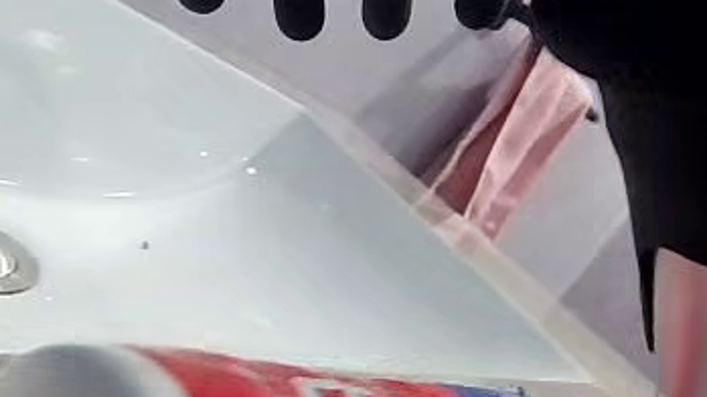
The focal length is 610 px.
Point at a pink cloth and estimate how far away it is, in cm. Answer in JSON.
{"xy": [483, 177], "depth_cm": 81.3}
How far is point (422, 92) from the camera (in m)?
0.788
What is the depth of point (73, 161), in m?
0.352
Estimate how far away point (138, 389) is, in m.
0.074
